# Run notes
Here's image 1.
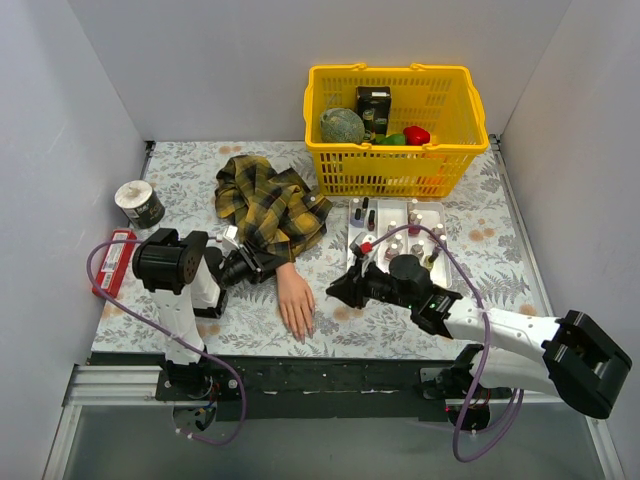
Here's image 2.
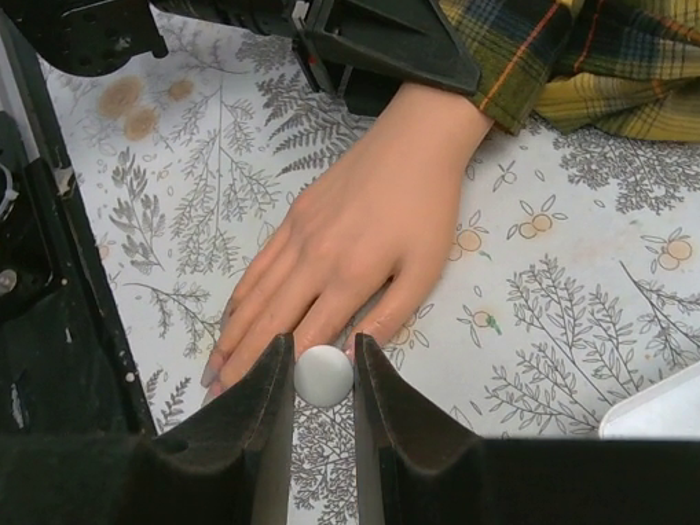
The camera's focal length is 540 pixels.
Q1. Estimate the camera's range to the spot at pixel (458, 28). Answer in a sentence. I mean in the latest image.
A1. The estimated depth of the spot at pixel (458, 28) from the camera is 0.270 m.

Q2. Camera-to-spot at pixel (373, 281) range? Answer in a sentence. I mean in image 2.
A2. The distance between the lens and the spot at pixel (373, 281) is 0.258 m.

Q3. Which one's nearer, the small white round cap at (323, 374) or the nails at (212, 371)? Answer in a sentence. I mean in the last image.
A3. Between the small white round cap at (323, 374) and the nails at (212, 371), the one that comes first in depth is the small white round cap.

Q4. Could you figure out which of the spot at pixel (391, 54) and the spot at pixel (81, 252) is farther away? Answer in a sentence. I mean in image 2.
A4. Between the spot at pixel (391, 54) and the spot at pixel (81, 252), the one lying at greater depth is the spot at pixel (81, 252).

